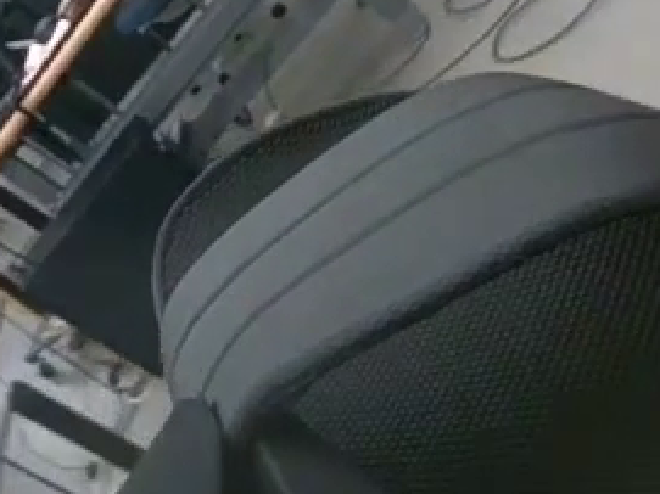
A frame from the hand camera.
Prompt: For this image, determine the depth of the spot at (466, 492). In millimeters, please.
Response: 136 mm, roughly.

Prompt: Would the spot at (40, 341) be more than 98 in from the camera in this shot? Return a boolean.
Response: true

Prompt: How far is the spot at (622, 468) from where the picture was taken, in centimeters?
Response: 13.7 cm, roughly.

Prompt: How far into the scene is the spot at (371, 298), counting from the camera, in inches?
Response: 4.1 in or so.

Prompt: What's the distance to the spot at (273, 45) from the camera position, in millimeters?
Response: The camera is 2981 mm from the spot at (273, 45).

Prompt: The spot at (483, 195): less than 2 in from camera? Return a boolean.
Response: false

